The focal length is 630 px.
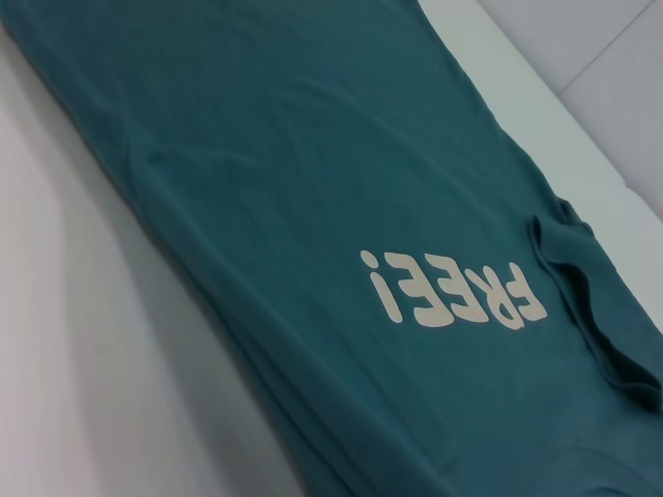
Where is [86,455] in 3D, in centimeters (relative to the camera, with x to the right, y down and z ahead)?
(-7.6, 6.5, 20.3)

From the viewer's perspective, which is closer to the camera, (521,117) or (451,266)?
(451,266)

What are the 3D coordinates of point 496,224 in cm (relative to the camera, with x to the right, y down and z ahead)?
(13.8, -2.3, 50.9)

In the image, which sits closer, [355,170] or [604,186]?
[355,170]

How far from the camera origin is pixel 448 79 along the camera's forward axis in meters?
0.690

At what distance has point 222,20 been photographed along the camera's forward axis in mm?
457

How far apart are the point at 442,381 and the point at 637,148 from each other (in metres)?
0.726

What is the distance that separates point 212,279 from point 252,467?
0.276 ft

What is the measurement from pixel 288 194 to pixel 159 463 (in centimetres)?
18.4

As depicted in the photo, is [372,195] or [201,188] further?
[372,195]

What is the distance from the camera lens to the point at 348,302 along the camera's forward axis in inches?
12.94

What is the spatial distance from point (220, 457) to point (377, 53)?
1.553 ft

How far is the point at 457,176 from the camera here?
1.725ft

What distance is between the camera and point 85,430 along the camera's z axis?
20.8cm

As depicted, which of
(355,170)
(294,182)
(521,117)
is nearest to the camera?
(294,182)

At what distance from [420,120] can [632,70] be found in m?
0.526

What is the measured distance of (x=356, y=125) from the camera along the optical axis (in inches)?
18.77

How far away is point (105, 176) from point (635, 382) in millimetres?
391

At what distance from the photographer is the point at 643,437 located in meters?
0.424

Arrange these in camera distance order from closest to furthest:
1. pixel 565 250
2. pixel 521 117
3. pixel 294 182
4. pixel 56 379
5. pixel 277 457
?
1. pixel 56 379
2. pixel 277 457
3. pixel 294 182
4. pixel 565 250
5. pixel 521 117

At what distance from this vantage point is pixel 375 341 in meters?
0.320

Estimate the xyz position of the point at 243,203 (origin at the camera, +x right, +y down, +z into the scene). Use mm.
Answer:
(-42, -26, 332)

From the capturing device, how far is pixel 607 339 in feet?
1.578
